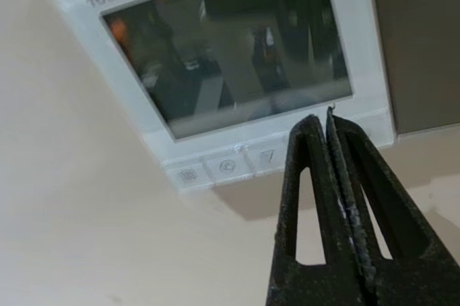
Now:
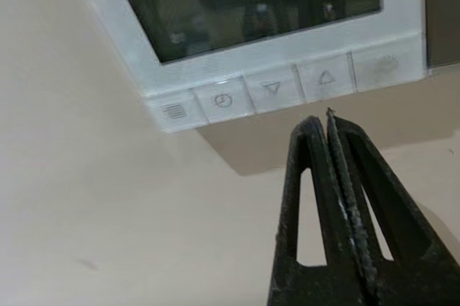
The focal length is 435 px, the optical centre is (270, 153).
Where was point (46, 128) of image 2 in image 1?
[80, 186]
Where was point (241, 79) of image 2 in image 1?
[242, 148]
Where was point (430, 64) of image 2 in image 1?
[398, 132]
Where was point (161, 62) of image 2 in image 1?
[175, 139]
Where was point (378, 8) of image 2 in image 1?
[351, 92]
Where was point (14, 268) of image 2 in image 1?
[49, 304]
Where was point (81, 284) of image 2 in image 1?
out of view
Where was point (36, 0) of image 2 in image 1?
[74, 89]
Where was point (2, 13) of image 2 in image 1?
[46, 100]
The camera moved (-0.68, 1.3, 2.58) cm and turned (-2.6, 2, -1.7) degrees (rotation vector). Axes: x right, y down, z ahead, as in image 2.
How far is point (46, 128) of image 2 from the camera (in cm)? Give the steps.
Match in image 1: (80, 186)
Lens distortion: small
Without the rotation = (80, 186) rotated by (2.6, -2, 1.7) degrees = (61, 161)
Disparity in y = 161 - 128 = 33 px
Pixels from centre = 161 - 153 = 8 px
Depth = (focal length * move down - pixels from centre * move ahead) / disparity = (435 * 1.3 - 8 * 2.58) / 33 = (565.5 - 20.64) / 33 = 544.86 / 33 = 16.5 cm
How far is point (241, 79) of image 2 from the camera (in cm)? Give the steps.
Match in image 1: (242, 148)
Lens distortion: small
Without the rotation = (242, 148) rotated by (2.6, -2, 1.7) degrees = (227, 127)
Disparity in y = 127 - 79 = 48 px
Pixels from centre = 127 - 153 = -26 px
Depth = (focal length * move down - pixels from centre * move ahead) / disparity = (435 * 1.3 - (-26) * 2.58) / 48 = (565.5 - (-67.08)) / 48 = 632.58 / 48 = 13.2 cm
